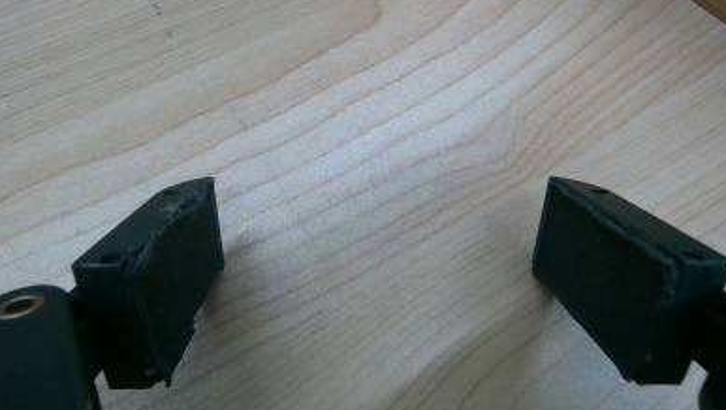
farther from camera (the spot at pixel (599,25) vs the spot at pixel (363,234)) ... the spot at pixel (599,25)
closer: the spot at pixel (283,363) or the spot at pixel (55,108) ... the spot at pixel (283,363)
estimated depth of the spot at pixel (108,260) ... 6.2 cm
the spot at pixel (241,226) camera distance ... 10.4 cm
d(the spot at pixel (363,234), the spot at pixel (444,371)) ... 3.7 cm
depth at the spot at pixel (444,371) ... 9.1 cm
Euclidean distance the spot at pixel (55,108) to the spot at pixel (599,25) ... 17.5 cm
